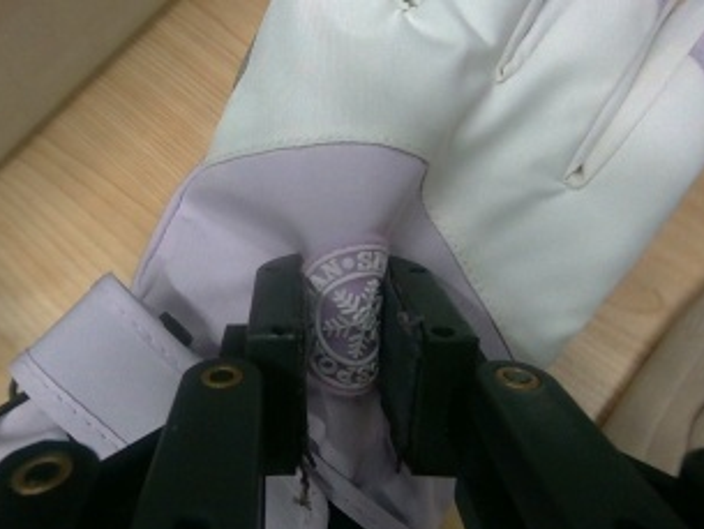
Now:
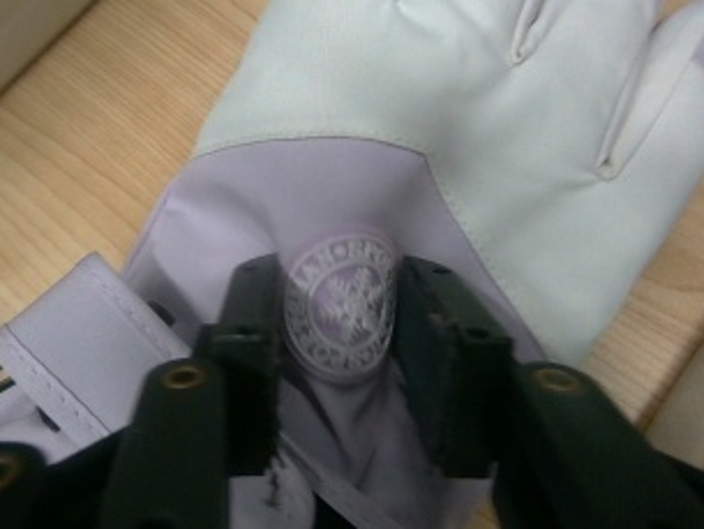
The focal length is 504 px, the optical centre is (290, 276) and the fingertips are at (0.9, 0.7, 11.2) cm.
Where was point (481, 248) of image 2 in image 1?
[459, 251]
